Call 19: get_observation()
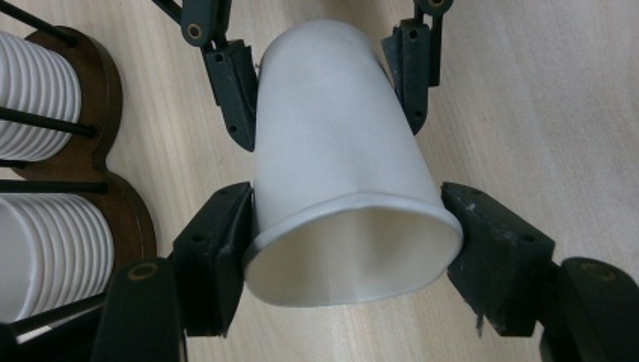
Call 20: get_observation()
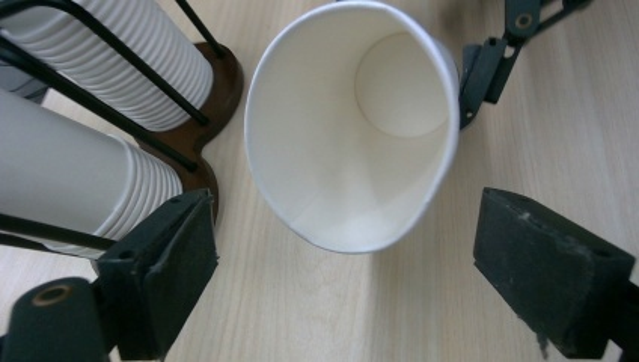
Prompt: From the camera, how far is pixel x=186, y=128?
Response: It's 245 millimetres away.

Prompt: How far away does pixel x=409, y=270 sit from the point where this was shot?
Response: It's 169 millimetres away.

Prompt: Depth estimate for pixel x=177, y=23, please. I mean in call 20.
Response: Its depth is about 327 millimetres.

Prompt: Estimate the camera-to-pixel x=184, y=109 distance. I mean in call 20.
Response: That's 222 millimetres.

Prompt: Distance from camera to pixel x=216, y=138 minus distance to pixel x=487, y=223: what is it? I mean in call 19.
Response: Pixel x=216, y=138 is 127 millimetres farther back.

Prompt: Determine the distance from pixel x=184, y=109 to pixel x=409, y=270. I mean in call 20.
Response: Around 176 millimetres, point to point.

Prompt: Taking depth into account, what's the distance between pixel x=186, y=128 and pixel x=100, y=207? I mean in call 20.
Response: Around 93 millimetres.

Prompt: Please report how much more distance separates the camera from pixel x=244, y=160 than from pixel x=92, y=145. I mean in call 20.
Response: That's about 62 millimetres.

